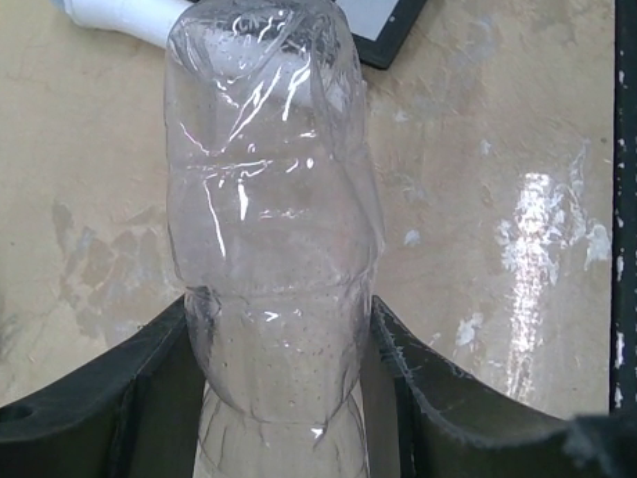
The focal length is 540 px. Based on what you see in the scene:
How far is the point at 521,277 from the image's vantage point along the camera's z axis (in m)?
0.296

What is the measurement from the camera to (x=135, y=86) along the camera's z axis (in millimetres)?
363

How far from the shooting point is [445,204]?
31.2 cm

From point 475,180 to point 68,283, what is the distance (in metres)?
0.254

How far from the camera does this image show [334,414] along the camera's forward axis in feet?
0.348

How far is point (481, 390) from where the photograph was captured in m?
0.087

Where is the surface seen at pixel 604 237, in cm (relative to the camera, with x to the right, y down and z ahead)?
(15.6, -0.1, 29.5)

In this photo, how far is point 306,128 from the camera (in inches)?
3.82

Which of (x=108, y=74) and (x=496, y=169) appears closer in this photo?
(x=496, y=169)

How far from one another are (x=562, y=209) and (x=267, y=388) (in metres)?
0.251

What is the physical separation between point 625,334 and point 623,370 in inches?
0.71

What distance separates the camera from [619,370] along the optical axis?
0.275 metres

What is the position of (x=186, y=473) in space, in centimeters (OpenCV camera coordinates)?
(-2.9, 5.1, 11.9)

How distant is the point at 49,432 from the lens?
0.062 meters

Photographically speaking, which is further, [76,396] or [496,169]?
[496,169]

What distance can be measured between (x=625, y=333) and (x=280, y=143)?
25.4 centimetres

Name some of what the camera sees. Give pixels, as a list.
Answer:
- clear bottle (269, 200)

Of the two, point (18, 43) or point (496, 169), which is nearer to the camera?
point (496, 169)
